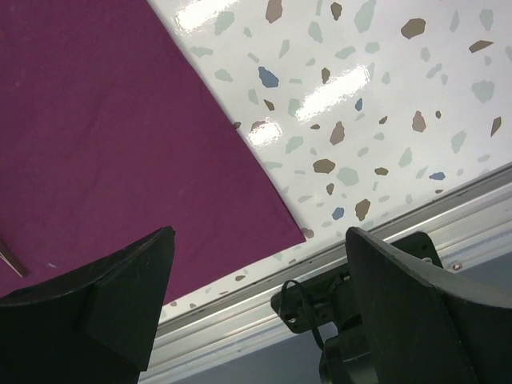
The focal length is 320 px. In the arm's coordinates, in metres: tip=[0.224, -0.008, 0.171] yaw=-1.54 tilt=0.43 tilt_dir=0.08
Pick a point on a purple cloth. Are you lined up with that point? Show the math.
Purple cloth: pixel (122, 148)
Spot straight below the gripper: (264, 141)
Gap right in the image ~ -0.136 m
Gap up in the image ~ -0.006 m
Image right, in the arm's axes = (cos(yaw), sin(yaw)) = (cos(-1.54), sin(-1.54)) = (0.031, -1.000)
Image up, in the arm's axes = (-sin(yaw), cos(yaw)) = (1.000, 0.031)
Move = gap right * image right + gap up * image up = -0.136 * (0.031, -1.000) + (-0.006) * (1.000, 0.031) = (-0.010, 0.136) m
Target = tip + move = (0.224, -0.008) + (-0.010, 0.136) = (0.214, 0.128) m
Distance to move = sqrt((-0.010)**2 + 0.136**2) = 0.136 m
Lined up (within 0.02 m)? 0.136 >= 0.02, so no
